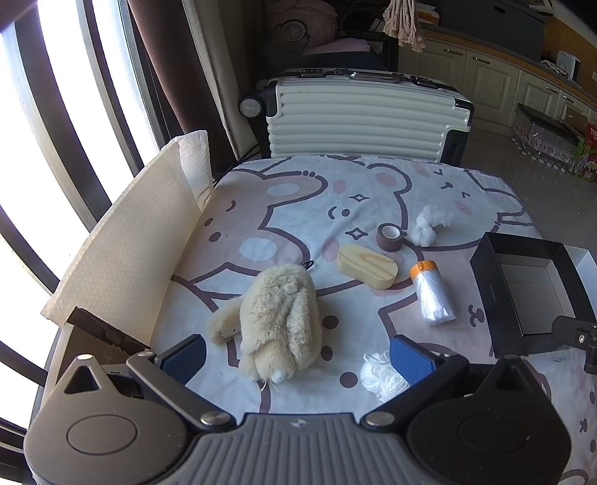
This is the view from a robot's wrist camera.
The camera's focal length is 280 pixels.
When painting this scene from back to front, would the cream fluffy plush toy be painted before the brown bandage roll? no
In a y-up frame laid over the photo, is the y component of the offset vector from the brown bandage roll toward the cream fluffy plush toy negative or positive? negative
In Hebrew reading order, which of the cream fluffy plush toy or the brown bandage roll would be read last? the cream fluffy plush toy
If someone denied that the cream fluffy plush toy is farther from the camera than the brown bandage roll, would they be wrong or right? right
In a mirror-image copy of this photo, is the brown bandage roll to the left or right of the cream fluffy plush toy? left
